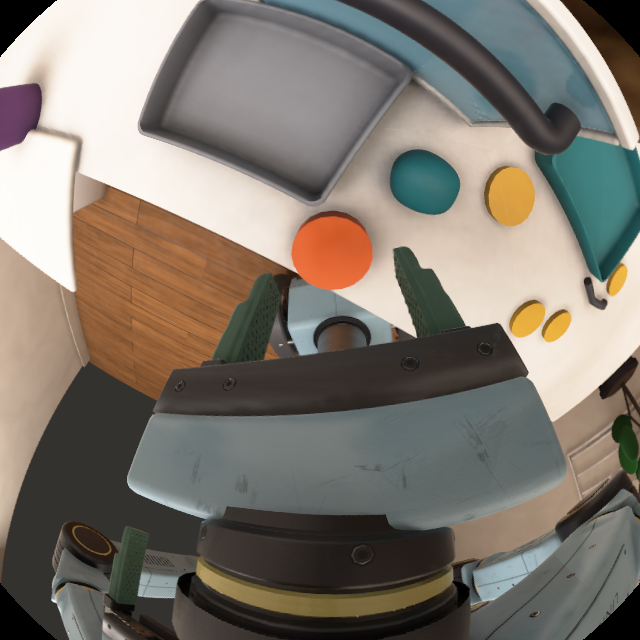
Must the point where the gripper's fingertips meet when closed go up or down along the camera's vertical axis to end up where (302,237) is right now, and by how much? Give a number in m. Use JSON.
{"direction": "up", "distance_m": 0.036}

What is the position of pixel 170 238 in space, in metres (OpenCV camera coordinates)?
(-0.714, -0.389, 1.002)

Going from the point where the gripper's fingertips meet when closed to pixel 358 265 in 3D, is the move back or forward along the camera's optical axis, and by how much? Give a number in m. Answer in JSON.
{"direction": "forward", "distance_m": 0.050}

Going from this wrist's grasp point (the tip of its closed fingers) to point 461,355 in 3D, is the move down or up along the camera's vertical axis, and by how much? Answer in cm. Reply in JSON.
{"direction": "down", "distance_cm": 3.7}

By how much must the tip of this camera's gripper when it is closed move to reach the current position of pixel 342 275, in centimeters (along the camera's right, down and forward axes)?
(1.0, -0.9, 5.7)

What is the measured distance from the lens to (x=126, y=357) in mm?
1646

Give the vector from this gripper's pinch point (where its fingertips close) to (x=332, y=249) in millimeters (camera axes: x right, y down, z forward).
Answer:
(1, -27, 42)

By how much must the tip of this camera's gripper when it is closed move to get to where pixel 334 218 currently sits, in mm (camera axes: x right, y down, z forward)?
(2, -47, 26)

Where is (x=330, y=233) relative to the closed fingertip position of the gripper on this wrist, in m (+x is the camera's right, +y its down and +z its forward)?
(0.000, -0.038, 0.034)

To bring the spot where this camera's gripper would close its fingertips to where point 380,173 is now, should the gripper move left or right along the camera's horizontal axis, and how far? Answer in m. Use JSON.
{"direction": "right", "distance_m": 0.038}

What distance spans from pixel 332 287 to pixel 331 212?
0.064 metres

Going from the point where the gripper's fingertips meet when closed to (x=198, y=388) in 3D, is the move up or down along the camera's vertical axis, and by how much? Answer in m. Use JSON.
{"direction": "down", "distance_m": 0.050}

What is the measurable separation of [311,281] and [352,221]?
0.205 ft

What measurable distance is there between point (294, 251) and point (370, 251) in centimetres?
6.1

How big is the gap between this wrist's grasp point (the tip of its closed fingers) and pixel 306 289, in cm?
74.5

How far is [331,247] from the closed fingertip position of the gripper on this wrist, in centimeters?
5.0

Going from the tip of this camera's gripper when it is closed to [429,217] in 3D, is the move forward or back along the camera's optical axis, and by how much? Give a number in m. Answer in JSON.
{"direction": "forward", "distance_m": 0.035}

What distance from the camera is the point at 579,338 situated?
0.259m

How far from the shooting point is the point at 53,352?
1.139 meters

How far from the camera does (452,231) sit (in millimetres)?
190
